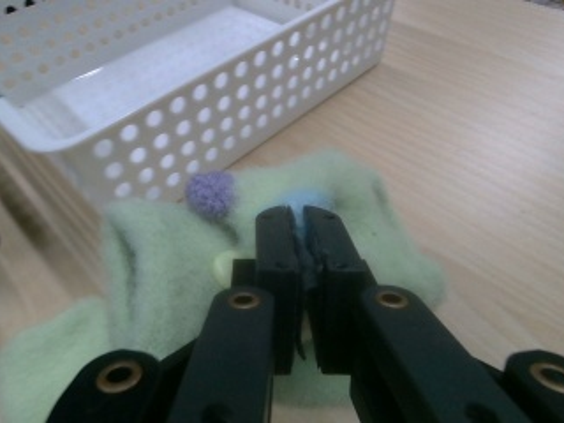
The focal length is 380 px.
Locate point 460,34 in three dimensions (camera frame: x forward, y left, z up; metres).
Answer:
(0.369, -0.168, 0.167)

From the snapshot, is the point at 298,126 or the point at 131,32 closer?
the point at 298,126

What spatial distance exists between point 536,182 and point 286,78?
0.569ft

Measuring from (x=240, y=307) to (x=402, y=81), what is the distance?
305mm

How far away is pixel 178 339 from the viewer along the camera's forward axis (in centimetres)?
11.4

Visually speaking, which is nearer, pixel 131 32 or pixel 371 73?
pixel 371 73

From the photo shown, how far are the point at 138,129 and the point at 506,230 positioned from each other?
0.697 feet

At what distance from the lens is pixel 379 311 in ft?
0.225

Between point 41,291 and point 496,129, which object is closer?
point 41,291

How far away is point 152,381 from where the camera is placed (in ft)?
0.178

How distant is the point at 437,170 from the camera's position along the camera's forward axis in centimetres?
26.1

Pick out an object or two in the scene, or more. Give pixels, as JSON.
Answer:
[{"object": "purple pompom", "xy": [210, 192]}]

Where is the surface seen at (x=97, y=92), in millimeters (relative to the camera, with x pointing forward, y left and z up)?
(327, 163, 105)

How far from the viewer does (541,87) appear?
0.316 metres

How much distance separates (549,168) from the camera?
0.857ft

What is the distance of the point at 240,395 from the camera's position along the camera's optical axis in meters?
0.049

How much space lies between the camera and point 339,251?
0.085 meters

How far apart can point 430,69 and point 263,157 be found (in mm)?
176
